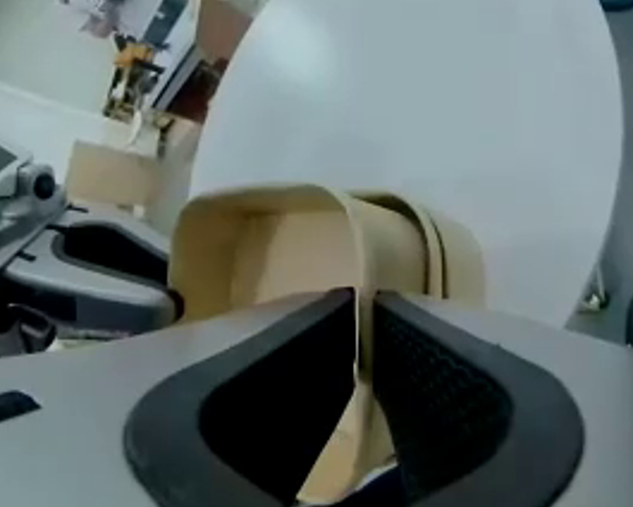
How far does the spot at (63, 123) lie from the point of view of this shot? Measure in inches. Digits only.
125.8
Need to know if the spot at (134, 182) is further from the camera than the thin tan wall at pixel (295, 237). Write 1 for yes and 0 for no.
1
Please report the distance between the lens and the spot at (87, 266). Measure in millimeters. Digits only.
208
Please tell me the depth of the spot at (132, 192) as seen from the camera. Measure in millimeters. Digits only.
3502
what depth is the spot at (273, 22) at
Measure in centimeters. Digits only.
38.3
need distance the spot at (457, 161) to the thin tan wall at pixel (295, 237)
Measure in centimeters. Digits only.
9.8
